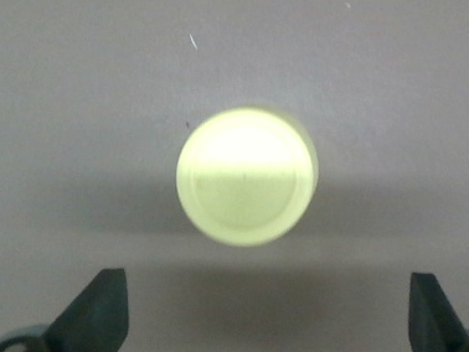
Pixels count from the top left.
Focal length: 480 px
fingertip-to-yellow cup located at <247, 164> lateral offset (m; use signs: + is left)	+0.012
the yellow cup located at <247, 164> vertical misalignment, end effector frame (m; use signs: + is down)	-0.035
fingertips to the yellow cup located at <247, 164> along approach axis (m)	0.032
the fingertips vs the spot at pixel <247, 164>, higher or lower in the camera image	lower
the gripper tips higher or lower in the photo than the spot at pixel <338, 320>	higher
